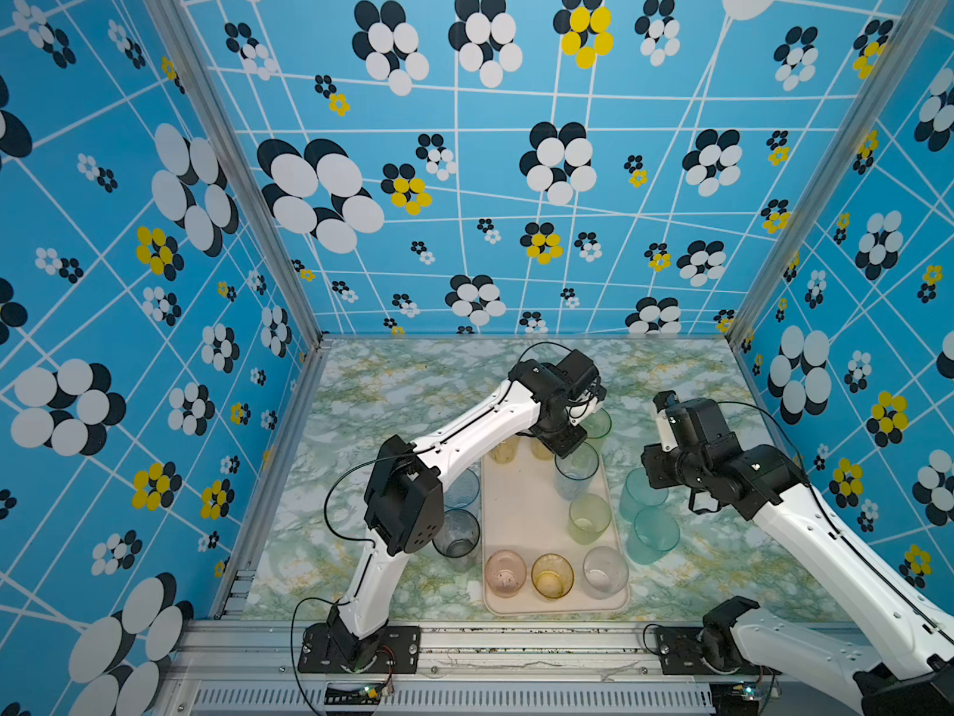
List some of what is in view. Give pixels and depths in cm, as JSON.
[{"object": "frosted pink glass", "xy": [505, 571], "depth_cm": 83.1}, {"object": "frosted white glass", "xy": [604, 574], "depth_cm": 82.4}, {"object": "olive clear small glass", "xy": [553, 577], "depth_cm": 82.6}, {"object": "teal glass", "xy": [656, 532], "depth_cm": 82.8}]
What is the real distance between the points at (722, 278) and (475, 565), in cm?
91.6
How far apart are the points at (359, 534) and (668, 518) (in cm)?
59.7
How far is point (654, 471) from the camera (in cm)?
68.4
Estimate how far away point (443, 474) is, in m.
0.51
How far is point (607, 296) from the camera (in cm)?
117.1
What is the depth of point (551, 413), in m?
0.63
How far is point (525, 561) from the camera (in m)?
0.77
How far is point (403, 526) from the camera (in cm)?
51.8
